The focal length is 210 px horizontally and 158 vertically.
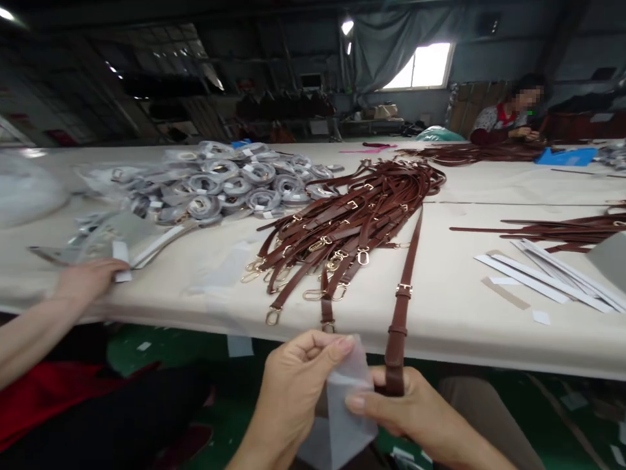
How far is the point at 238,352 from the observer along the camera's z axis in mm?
522

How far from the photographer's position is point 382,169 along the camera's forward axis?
95.8 centimetres

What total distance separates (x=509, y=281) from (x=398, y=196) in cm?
42.1

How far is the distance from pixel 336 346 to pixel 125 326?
1.539 m

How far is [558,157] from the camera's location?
784 millimetres

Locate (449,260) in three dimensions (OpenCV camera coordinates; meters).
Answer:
(0.308, 0.077, 0.426)

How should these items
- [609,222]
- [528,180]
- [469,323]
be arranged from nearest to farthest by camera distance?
[469,323] → [609,222] → [528,180]

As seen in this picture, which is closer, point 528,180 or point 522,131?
point 528,180

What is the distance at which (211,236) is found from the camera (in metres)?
0.652

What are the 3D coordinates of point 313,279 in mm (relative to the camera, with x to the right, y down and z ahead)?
(5, 123, 451)

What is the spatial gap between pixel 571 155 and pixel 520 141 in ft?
1.754

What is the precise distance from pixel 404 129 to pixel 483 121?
4533 mm

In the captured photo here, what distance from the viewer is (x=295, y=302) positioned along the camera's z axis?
42.3 centimetres

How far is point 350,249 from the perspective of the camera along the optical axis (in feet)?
1.549

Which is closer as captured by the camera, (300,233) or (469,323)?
(469,323)

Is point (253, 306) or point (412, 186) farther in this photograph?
point (412, 186)

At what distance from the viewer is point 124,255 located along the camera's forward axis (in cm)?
63.6

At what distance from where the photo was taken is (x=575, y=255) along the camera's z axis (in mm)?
363

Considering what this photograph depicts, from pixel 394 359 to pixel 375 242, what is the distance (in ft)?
1.082

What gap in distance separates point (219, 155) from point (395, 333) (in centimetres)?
81.4

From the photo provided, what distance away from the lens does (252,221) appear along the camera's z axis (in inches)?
27.65

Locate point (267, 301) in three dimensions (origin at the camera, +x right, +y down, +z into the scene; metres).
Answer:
(-0.082, 0.167, 0.431)

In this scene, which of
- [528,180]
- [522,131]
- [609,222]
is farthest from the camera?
[522,131]
